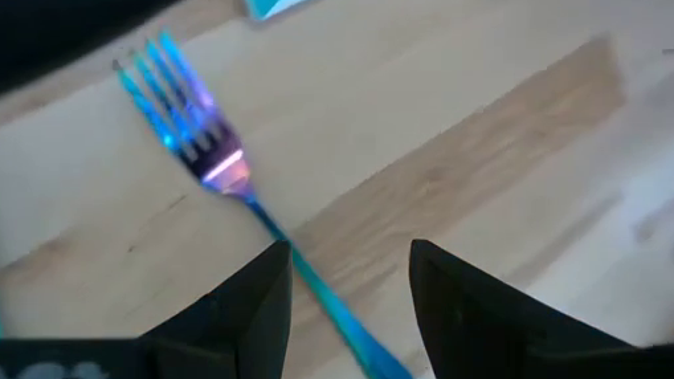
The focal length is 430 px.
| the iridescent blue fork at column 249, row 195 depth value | 185 mm |
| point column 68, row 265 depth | 160 mm |
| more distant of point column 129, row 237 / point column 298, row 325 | Point column 298, row 325 |
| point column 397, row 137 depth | 212 mm |
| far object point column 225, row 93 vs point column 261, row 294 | Point column 225, row 93 |
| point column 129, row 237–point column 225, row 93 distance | 71 mm |
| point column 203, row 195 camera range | 178 mm |
